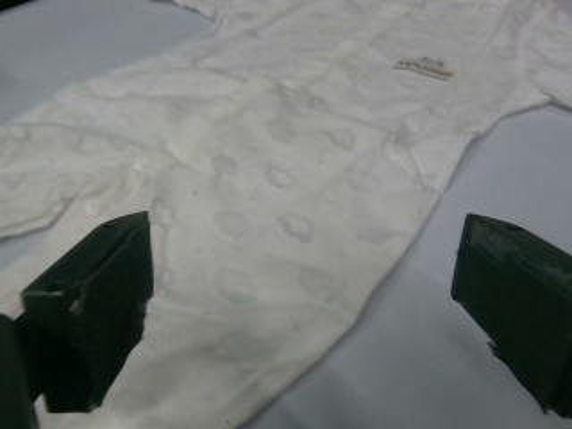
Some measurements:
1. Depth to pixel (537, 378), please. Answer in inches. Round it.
3 in
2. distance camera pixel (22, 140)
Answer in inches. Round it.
10 in
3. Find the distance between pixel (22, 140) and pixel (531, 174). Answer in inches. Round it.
12 in
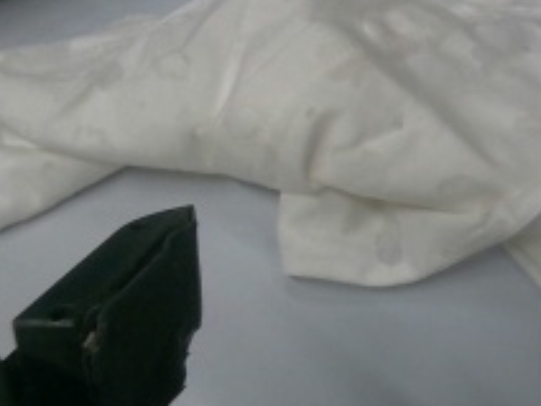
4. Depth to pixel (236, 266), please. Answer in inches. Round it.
8 in
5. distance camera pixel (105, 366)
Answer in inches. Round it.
3 in
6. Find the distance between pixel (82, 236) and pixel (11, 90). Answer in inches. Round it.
3 in
